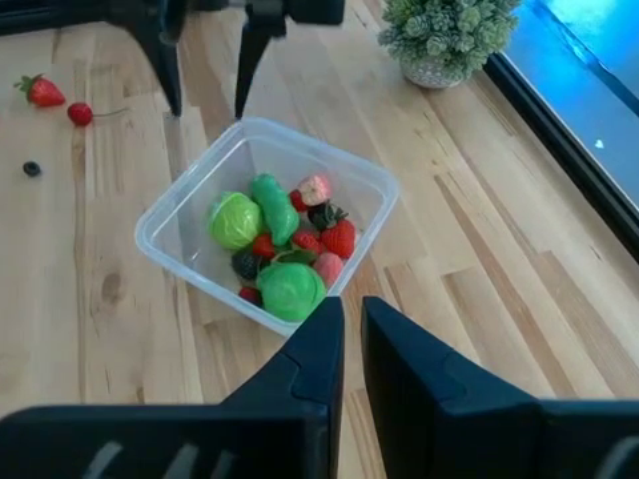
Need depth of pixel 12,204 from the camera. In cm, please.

43.8 centimetres

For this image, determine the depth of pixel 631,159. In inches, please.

69.8 inches

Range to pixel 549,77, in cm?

200.0 centimetres

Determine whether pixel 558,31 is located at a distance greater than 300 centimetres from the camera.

no

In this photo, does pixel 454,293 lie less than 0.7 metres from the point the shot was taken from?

yes

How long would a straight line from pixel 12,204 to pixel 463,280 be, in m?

0.460 metres

